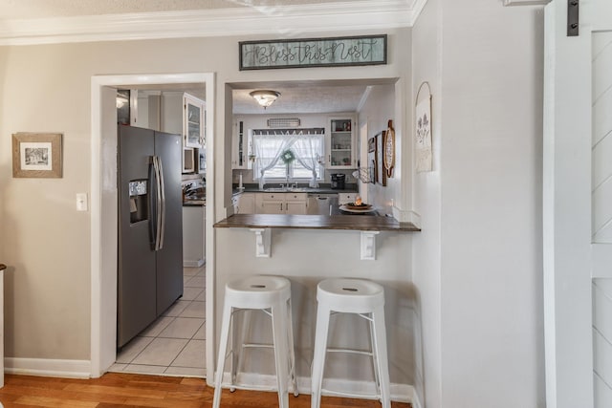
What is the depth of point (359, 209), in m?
3.09
